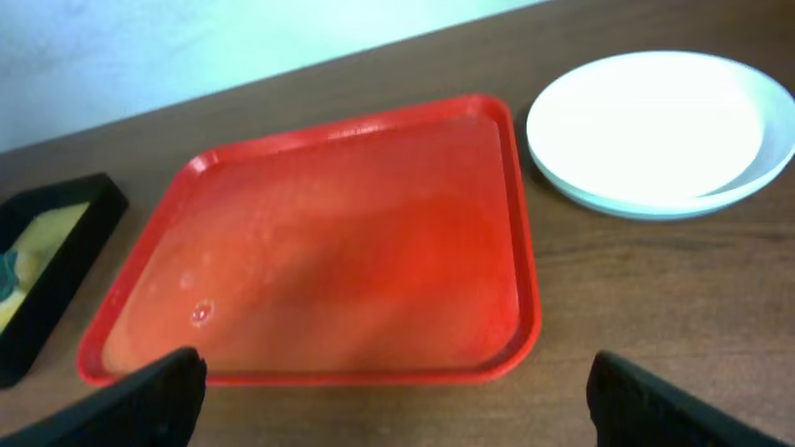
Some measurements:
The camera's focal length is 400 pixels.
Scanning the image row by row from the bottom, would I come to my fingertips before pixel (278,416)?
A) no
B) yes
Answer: A
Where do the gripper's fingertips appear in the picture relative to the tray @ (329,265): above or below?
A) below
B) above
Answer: A
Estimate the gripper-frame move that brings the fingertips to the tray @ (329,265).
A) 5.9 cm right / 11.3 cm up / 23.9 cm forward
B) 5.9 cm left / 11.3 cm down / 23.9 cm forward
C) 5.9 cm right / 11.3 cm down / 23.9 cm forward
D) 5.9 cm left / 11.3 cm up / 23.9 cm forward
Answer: B
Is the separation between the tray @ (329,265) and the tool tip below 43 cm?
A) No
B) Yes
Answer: B
